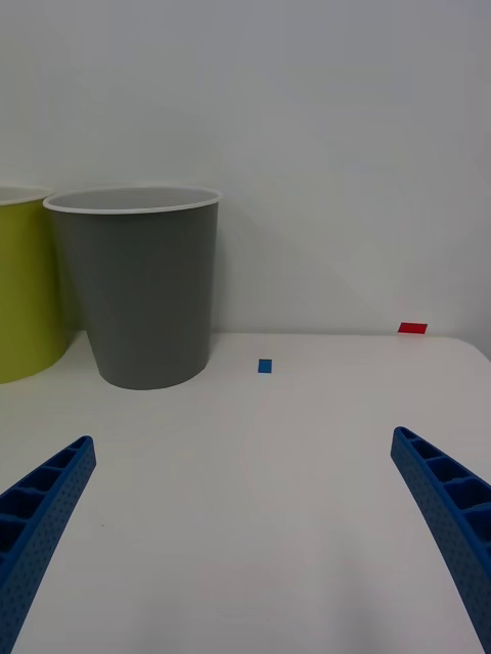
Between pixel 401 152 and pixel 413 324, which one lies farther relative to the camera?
pixel 413 324

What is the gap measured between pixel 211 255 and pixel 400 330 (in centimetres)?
35.3

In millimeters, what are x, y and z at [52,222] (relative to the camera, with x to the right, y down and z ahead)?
(-208, -119, 442)

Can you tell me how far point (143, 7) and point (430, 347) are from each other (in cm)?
60.2

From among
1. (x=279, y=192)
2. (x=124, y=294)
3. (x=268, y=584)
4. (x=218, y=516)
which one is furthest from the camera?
(x=279, y=192)

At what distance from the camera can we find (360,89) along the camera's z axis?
50.7cm

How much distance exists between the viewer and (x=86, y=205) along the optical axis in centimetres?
53.5

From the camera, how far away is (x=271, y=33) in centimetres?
48.5

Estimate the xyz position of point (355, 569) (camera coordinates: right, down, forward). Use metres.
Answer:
(0.087, 0.183, 0.303)

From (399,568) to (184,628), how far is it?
0.538 ft

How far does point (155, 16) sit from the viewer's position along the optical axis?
0.483m

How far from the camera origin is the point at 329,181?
0.561m

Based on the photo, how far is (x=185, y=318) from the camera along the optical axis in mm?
491

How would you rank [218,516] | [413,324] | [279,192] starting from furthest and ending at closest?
[413,324] → [279,192] → [218,516]

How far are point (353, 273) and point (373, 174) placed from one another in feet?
0.476

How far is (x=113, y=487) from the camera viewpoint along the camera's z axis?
1.218ft

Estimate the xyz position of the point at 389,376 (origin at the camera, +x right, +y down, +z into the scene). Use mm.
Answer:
(201, 63, 546)

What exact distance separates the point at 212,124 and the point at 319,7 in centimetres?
18.1

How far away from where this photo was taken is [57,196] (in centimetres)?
49.0

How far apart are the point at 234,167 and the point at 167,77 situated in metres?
0.139

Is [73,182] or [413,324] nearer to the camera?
[73,182]

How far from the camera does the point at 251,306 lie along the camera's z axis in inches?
25.72

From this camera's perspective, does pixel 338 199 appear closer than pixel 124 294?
No
